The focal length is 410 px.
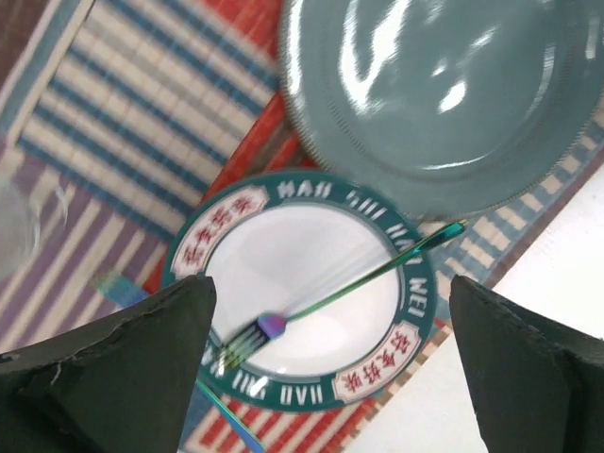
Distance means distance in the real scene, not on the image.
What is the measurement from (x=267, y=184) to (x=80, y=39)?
0.150 meters

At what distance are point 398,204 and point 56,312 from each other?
0.273 metres

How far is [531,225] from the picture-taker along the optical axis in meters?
0.306

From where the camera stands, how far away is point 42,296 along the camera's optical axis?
1.059 feet

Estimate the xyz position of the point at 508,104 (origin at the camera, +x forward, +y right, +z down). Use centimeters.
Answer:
(27.7, 14.5, -8.6)

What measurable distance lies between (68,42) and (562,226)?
378 mm

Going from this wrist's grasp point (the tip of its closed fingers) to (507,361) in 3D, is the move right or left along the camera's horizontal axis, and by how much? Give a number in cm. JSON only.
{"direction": "right", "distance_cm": 3.9}

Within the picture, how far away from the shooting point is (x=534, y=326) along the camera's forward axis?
89 millimetres

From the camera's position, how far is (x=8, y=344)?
0.334m

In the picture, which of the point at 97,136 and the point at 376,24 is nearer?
the point at 376,24

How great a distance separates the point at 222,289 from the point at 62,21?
8.03 inches

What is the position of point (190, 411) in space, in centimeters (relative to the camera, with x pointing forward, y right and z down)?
(35.4, -9.5, 15.8)

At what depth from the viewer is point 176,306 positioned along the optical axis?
116mm

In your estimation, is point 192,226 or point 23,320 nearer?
point 192,226

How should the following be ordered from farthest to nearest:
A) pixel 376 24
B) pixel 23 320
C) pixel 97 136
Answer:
pixel 23 320 → pixel 97 136 → pixel 376 24

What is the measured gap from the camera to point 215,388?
329 millimetres

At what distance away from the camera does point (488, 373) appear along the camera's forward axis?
105mm

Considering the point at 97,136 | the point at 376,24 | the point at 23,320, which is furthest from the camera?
the point at 23,320

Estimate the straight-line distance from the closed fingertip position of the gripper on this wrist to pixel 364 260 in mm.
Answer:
162

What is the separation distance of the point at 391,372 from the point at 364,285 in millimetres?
75

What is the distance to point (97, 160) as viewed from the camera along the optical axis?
0.294 meters

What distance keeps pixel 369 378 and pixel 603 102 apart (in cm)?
27.3

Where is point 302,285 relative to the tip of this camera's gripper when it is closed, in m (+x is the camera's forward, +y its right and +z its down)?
(0.167, -0.009, 0.025)

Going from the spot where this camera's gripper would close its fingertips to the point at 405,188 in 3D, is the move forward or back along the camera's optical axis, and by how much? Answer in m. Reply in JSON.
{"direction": "forward", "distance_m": 0.140}

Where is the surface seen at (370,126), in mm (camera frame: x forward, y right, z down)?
(281, 47, -69)

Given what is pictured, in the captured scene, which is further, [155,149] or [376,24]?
[155,149]

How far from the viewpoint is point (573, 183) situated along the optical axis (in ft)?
0.969
